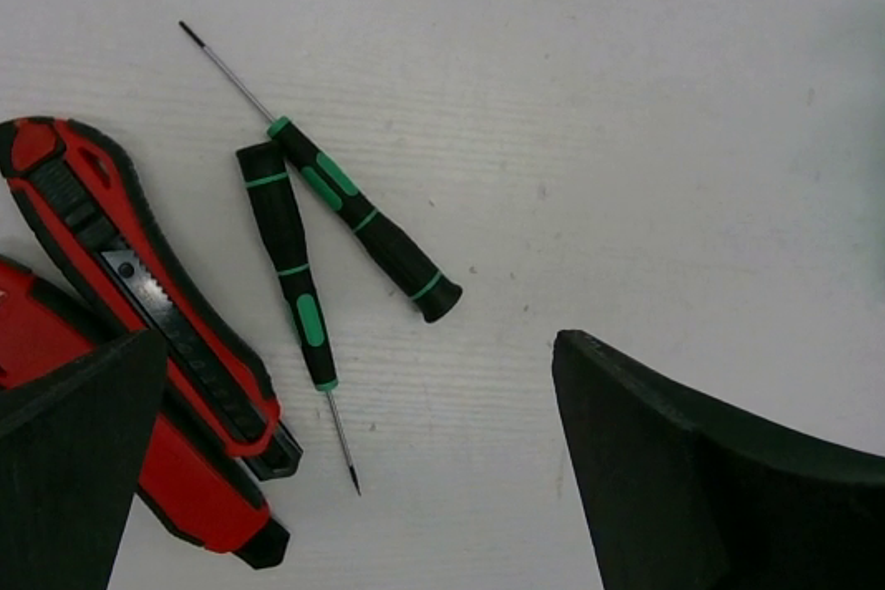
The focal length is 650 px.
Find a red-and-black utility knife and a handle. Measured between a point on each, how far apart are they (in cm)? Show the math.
Red-and-black utility knife: at (73, 181), depth ≈ 21.4 cm
Handle: at (265, 176), depth ≈ 23.3 cm
Difference in the image plane ≈ 6.1 cm
Depth difference = 23.3 - 21.4 = 1.9 cm
Total distance = √(difference in the image plane² + depth difference²) = √(6.1² + 1.9²) = 6.4 cm
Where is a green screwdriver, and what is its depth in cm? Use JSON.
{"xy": [428, 287], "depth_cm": 25.1}
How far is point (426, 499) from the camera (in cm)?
27.3
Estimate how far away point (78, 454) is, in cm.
10.9
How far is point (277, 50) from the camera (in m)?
0.24
